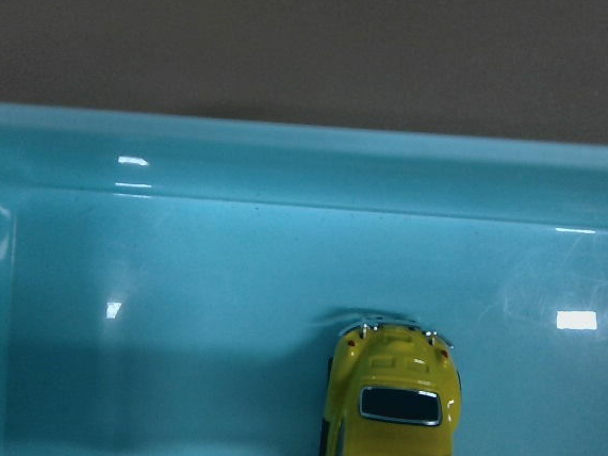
Quick one: depth of the surface at <315, 244>?
Answer:
approximately 19.0 cm
How much distance separates the camera from the surface at <589, 324>?
Answer:
approximately 18.4 cm
how far away is the surface at <164, 9> from the camera in this shot
Answer:
approximately 19.4 cm
what depth is the surface at <158, 30> at
Answer:
approximately 19.5 cm
